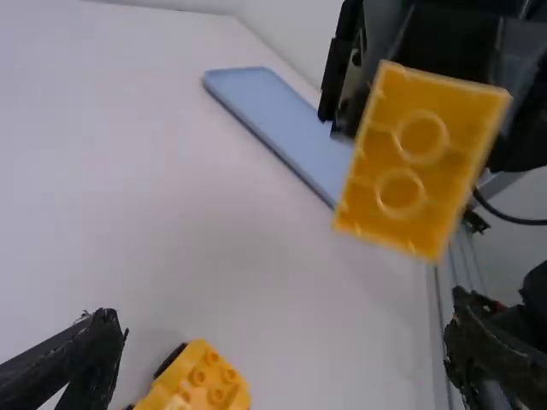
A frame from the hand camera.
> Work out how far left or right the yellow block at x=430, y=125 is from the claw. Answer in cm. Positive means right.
4
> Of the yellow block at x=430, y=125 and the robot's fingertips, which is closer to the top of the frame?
The yellow block at x=430, y=125.
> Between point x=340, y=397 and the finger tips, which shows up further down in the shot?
Point x=340, y=397.
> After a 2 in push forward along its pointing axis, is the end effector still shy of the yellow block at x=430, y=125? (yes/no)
No.
